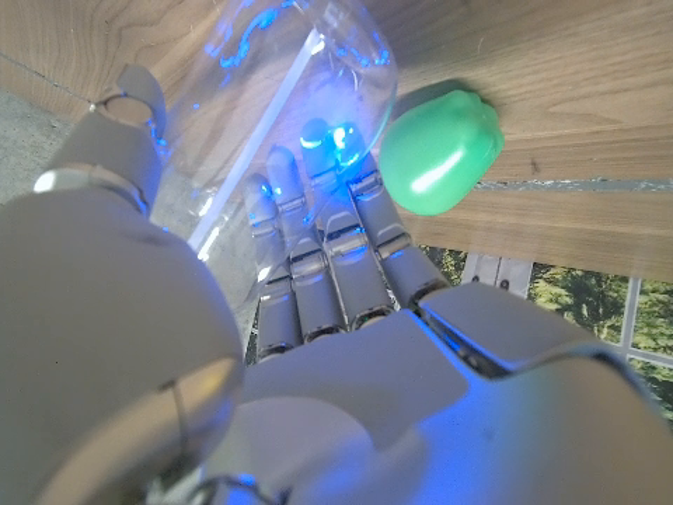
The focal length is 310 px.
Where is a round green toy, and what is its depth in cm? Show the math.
Pixel: (442, 142)
Edge pixels: (404, 114), (473, 184)
Size in the image = sqrt((473 - 404)**2 + (184 - 114)**2) = 98 px
Real size ~ 6.2 cm
Distance from the camera = focal length * real size / size in the image = 310 * 6.2 / 98 = 19.6 cm
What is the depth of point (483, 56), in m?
0.173
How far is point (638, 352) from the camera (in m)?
0.388
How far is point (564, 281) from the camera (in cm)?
45.6
